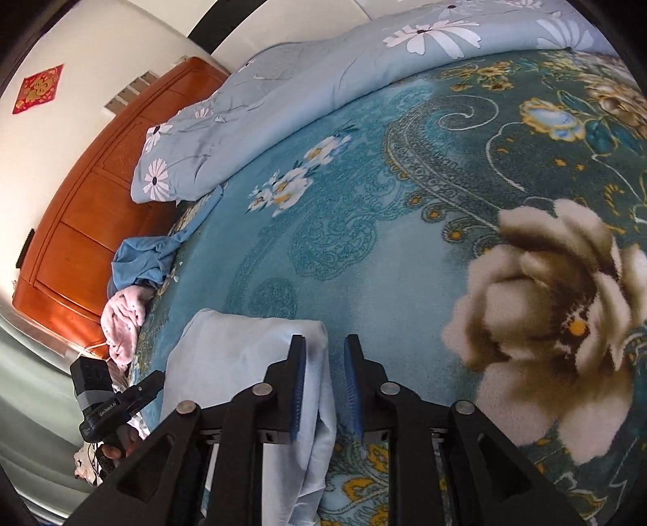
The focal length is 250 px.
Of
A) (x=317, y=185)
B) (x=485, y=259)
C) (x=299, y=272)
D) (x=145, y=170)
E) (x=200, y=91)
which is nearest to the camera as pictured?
(x=485, y=259)

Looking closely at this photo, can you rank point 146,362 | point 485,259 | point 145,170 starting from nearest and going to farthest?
point 485,259 < point 146,362 < point 145,170

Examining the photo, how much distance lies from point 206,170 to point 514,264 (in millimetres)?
787

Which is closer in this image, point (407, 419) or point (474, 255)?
point (407, 419)

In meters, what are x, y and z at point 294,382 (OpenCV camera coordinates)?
(-0.010, 0.038, 0.086)

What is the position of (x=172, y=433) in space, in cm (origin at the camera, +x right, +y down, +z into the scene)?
(-4.5, 4.6, 5.3)

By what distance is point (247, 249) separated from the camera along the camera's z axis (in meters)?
0.354

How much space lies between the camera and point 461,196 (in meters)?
0.166

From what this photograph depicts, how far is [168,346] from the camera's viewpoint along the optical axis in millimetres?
405

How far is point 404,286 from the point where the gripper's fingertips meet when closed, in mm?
74

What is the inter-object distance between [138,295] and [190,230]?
0.811ft

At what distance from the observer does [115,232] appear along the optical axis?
0.743 metres

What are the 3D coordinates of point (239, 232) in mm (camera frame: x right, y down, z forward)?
(-145, -79, 409)

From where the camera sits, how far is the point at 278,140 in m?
0.493

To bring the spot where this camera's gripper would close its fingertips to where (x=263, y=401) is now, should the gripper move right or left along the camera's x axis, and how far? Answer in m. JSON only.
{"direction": "left", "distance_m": 0.020}

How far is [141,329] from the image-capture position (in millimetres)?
602

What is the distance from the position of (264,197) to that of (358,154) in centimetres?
19.6

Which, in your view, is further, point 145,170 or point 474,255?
point 145,170

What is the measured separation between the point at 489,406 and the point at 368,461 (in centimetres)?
8.0

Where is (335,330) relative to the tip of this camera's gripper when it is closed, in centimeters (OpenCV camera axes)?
(0.9, 0.4, 5.9)

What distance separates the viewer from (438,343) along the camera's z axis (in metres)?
0.133

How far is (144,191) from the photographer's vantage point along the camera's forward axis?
0.707 m

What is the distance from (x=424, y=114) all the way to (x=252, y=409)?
32.9 cm

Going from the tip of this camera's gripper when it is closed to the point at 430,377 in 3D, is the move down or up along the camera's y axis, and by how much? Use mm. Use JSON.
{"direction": "down", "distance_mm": 21}

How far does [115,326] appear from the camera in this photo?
54.4cm

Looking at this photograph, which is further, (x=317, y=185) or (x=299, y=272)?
(x=317, y=185)

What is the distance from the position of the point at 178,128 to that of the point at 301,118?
63.6 centimetres
